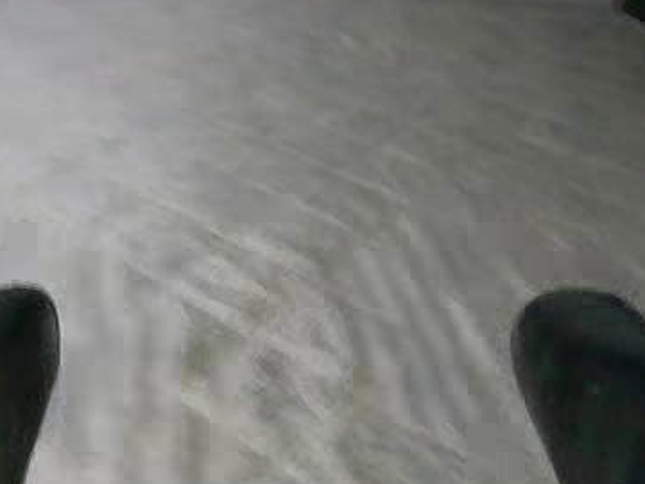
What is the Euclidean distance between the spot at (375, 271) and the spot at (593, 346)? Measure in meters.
about 0.590 meters
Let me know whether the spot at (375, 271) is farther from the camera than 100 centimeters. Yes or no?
no
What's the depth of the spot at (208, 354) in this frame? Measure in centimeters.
about 54.9 centimeters
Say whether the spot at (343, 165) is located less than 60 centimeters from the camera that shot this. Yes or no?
no
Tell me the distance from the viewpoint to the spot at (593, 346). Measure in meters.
about 0.088 meters
